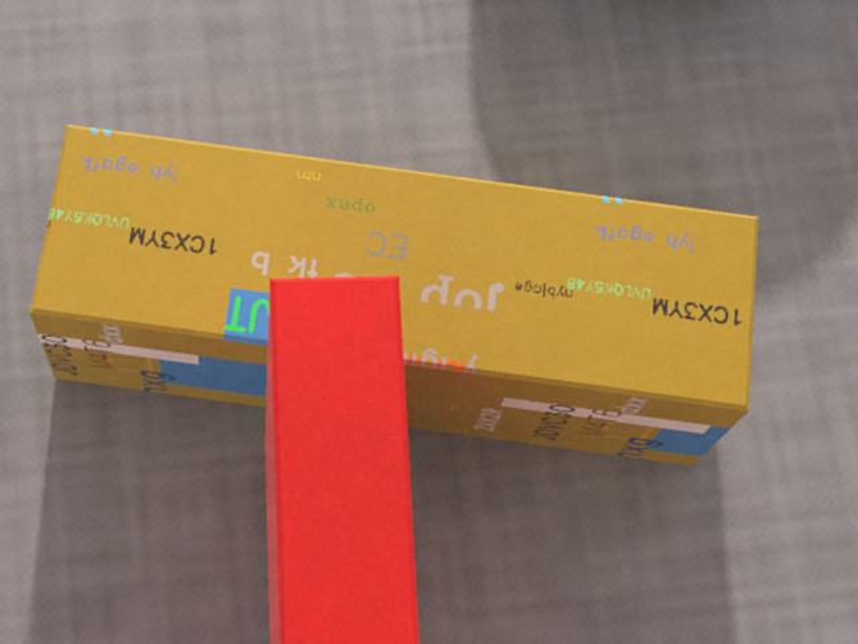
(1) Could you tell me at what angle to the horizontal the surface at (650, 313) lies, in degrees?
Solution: 0°.
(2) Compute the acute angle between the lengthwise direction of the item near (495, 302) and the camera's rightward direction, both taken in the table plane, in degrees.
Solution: 6°.
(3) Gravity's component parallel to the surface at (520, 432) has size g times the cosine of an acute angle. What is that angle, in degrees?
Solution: 0°.
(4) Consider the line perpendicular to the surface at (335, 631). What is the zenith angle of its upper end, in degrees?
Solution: 0°.
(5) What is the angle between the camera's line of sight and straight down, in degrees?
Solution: 19°.
